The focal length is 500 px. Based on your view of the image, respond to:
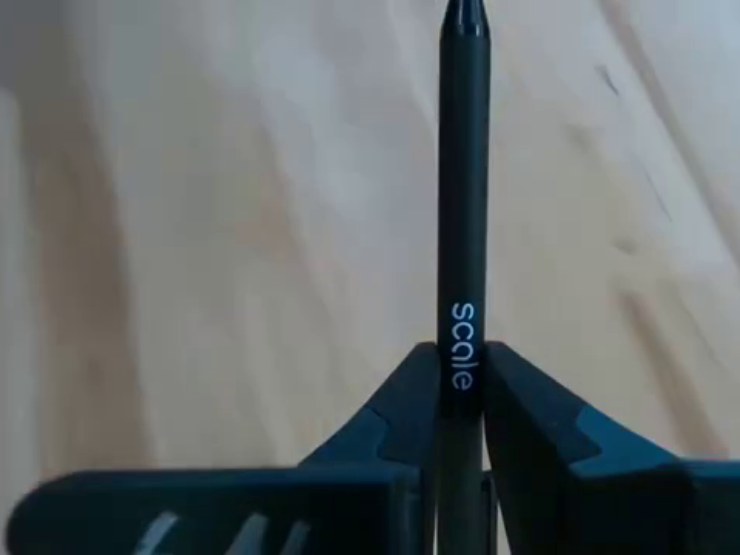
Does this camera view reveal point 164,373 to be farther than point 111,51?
No

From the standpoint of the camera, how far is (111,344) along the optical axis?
0.672 ft

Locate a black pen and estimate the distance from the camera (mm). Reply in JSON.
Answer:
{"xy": [463, 185], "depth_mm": 95}

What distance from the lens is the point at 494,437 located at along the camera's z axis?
8.8 cm

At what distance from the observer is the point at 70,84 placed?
0.244 meters

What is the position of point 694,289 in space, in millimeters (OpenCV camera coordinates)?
(117, 4, 168)

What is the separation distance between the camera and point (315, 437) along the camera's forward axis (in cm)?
18.1

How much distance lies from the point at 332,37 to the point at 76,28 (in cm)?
12.8

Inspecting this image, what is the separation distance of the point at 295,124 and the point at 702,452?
0.198m

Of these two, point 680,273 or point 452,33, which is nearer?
point 452,33

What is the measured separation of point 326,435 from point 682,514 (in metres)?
0.155

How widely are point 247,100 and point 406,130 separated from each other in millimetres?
73

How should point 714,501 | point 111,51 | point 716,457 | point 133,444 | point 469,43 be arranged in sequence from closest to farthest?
point 714,501 → point 469,43 → point 716,457 → point 133,444 → point 111,51

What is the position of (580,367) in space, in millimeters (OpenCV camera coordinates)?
(74, 32, 169)

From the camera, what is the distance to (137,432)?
193 millimetres

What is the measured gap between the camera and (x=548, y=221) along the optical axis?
0.185m

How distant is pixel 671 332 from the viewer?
0.166 m

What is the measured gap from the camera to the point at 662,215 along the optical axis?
177mm
